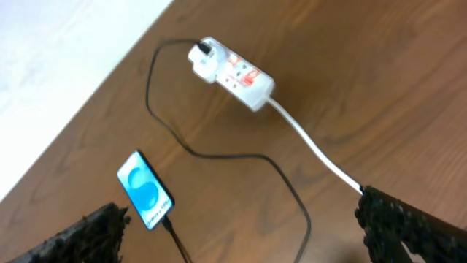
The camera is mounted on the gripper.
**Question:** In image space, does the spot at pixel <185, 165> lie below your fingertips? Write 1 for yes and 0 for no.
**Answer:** 0

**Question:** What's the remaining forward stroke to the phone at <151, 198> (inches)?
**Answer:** 11.4

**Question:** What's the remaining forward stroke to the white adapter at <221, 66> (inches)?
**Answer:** 15.2

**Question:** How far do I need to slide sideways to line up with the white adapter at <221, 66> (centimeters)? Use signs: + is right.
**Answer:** -2.1

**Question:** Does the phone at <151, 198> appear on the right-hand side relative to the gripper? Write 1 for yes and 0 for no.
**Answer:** 0

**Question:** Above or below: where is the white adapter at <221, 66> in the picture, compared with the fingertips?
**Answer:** above

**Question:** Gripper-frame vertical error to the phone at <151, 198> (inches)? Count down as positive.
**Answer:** 9.4

